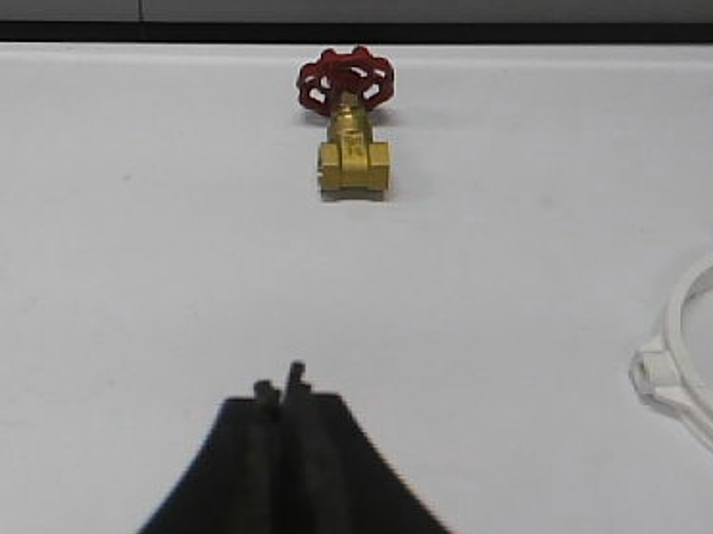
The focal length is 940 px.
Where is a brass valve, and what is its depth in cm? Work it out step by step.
Location: (341, 87)
Opposite edges: (345, 54), (345, 191)
Size in the image = 191 - 54 = 137 px
Physical size: about 7.3 cm
Depth = focal length * physical size / size in the image = 940 * 7.3 / 137 = 50.1 cm
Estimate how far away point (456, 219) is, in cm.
46.6
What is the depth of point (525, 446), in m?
0.380
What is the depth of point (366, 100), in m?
0.505
